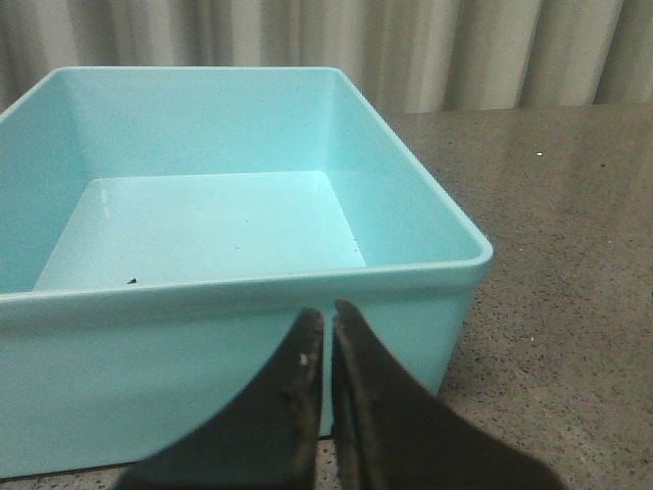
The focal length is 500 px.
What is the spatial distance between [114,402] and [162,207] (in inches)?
9.65

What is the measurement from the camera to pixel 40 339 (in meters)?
0.176

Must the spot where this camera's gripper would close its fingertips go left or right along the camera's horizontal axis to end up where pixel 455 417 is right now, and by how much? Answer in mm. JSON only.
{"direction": "right", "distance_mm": 18}

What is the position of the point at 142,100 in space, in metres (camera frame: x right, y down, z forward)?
(-0.158, -0.106, 0.433)

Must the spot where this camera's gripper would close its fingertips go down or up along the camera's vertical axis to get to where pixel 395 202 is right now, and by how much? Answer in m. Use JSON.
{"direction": "up", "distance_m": 0.046}

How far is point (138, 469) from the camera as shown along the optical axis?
53 millimetres

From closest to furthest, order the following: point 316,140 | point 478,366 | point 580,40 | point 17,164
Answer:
point 478,366 < point 17,164 < point 316,140 < point 580,40

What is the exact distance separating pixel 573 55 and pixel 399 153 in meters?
0.564

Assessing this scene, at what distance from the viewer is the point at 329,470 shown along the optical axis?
0.755ft

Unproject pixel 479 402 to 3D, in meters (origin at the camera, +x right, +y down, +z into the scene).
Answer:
(0.080, 0.094, 0.268)

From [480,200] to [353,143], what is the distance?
153 millimetres

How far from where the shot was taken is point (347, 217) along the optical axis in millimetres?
418

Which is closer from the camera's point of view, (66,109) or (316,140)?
(66,109)

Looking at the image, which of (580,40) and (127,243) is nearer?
(127,243)

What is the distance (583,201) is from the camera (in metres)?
0.489

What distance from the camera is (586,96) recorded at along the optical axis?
2.501 feet

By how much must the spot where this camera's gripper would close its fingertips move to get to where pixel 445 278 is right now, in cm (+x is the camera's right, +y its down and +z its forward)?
(4.6, -1.2, 7.9)

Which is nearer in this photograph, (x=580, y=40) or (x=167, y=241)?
(x=167, y=241)

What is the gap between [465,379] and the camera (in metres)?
0.281

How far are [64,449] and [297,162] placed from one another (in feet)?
1.078

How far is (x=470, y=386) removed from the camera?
0.909 feet

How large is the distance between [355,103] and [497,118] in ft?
1.244

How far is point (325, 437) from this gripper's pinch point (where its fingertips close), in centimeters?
14.4

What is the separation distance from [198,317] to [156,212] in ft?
0.829

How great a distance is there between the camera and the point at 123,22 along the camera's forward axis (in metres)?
0.605

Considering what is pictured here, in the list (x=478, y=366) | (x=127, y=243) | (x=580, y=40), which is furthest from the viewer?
(x=580, y=40)

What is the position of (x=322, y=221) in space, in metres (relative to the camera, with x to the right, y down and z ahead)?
(-0.004, -0.003, 0.418)
